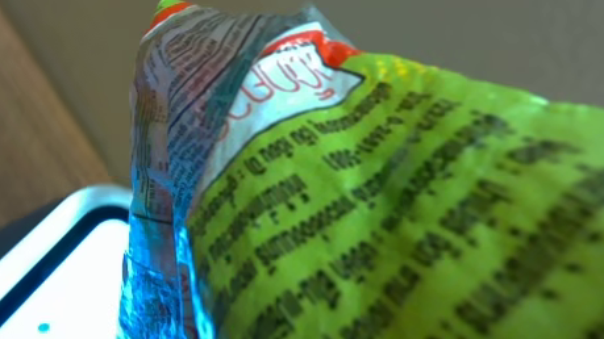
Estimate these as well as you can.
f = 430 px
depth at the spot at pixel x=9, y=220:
8.2 in
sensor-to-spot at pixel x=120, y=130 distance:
10.5 in
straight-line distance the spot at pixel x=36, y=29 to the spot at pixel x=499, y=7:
10.0 in
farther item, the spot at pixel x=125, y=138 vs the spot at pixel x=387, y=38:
The spot at pixel x=125, y=138
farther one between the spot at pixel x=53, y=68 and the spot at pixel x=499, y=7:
The spot at pixel x=53, y=68
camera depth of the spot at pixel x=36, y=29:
9.6 in
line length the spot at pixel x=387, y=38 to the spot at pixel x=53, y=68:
8.0 in
